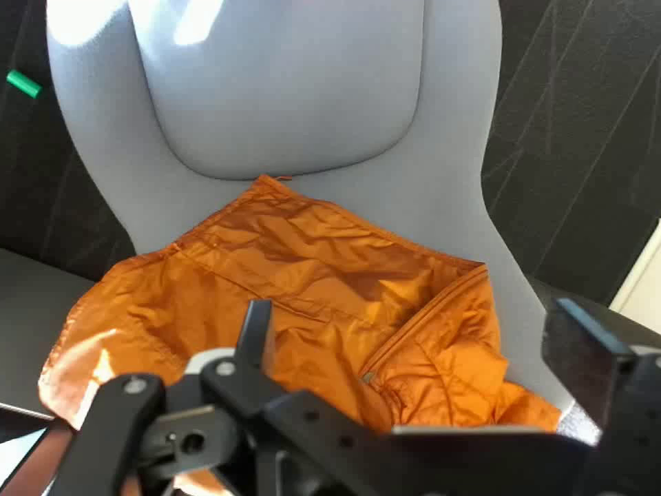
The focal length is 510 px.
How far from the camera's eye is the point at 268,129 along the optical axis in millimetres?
805

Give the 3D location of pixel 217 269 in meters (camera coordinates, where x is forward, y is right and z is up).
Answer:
(0.709, -0.159, -0.031)

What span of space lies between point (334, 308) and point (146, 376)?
56.6cm

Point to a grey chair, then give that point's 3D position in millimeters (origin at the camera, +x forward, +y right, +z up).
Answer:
[286, 90], at (762, -66, 238)

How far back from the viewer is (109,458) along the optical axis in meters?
0.085

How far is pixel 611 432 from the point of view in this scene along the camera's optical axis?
8.7 cm

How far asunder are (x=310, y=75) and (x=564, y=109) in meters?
1.157

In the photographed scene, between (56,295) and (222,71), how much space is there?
0.597 m

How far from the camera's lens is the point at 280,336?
655mm

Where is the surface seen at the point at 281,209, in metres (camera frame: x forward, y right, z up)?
(0.823, -0.080, 0.062)

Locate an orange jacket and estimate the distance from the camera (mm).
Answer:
[321,255], 757 mm

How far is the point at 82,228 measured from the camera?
1130mm

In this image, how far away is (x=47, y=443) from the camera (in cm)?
64.5

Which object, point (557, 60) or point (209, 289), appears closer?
point (209, 289)

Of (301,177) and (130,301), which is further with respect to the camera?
(301,177)

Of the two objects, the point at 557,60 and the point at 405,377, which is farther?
the point at 557,60

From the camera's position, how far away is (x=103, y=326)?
61.0 centimetres

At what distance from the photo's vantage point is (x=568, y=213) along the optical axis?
5.682ft

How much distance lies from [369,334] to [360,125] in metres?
0.350
